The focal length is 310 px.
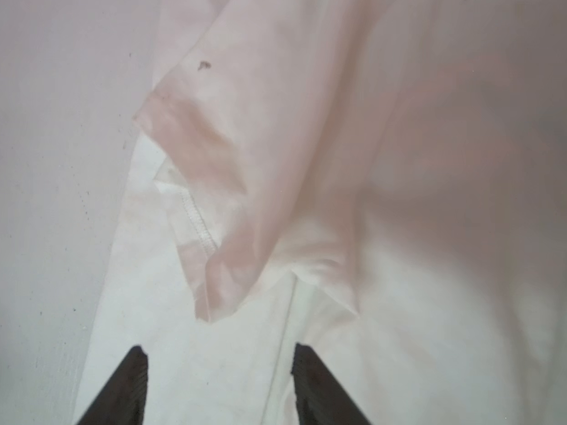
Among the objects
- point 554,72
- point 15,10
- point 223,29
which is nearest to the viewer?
point 554,72

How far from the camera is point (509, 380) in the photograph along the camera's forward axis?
16.3cm

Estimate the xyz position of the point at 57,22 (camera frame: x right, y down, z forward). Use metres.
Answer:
(-0.184, -0.147, 0.208)

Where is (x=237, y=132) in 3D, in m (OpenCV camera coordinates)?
(-0.029, -0.046, 0.181)

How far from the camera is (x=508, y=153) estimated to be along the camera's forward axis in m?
0.16

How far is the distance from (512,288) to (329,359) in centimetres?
8.7

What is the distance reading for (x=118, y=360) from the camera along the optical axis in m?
0.20

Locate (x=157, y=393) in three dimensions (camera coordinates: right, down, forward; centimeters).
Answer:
(-8.2, 10.9, 19.1)

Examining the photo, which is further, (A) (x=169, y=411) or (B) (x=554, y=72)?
(A) (x=169, y=411)

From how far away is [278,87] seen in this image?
0.580 ft

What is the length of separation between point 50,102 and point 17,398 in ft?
0.75

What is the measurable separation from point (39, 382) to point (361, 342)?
23.8 centimetres

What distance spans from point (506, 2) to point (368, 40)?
0.188 feet

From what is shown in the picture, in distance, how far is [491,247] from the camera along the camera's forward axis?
0.536ft

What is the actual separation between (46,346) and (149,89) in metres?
0.20

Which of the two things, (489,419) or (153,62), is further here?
(153,62)

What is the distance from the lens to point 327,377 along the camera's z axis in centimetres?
8.4

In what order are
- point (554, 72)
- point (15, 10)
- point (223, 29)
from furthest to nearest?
1. point (15, 10)
2. point (223, 29)
3. point (554, 72)

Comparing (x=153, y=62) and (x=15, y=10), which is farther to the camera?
(x=15, y=10)

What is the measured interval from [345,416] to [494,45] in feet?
0.55

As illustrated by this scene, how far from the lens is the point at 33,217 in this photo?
0.21 m

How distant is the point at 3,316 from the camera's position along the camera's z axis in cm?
21.7

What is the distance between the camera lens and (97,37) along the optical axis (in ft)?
0.66
